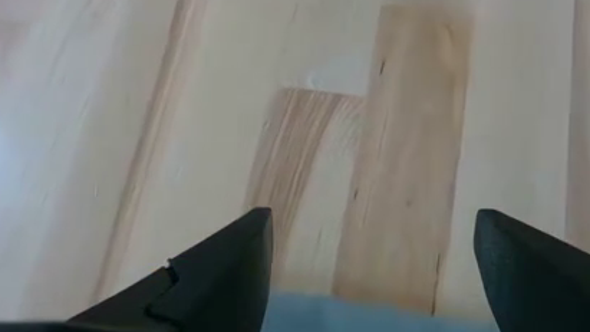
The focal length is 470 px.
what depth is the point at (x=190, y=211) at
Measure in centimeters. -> About 20.9 centimeters.
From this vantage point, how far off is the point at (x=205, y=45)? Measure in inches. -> About 9.0 inches.
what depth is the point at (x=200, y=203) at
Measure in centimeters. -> About 20.9 centimeters.
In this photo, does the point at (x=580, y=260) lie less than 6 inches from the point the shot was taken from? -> Yes.
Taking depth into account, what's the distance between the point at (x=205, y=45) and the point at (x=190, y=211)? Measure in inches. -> About 3.2 inches.
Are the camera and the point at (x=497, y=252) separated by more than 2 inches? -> Yes.
